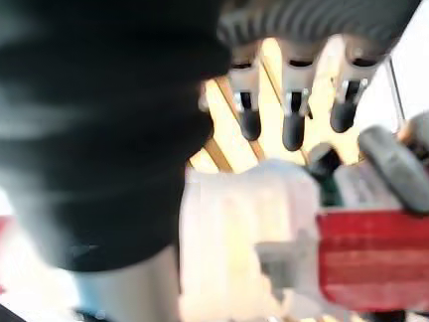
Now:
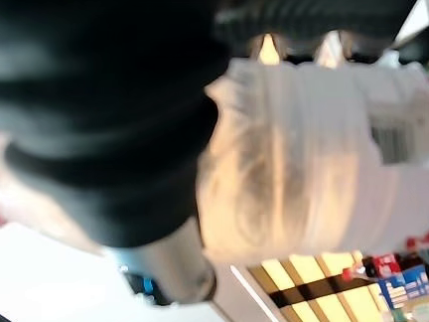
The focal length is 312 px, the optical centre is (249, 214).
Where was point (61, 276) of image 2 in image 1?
hidden
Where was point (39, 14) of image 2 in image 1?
on the gripper
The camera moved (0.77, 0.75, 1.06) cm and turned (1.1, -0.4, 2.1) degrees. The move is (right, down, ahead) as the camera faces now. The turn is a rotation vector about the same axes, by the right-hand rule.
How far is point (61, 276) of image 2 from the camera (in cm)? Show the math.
In image 1: hidden, so can't triangulate
Depth ~ 81.5 cm
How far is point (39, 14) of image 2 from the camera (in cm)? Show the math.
In image 1: it moves with the camera, so can't triangulate
Depth ~ 4.0 cm
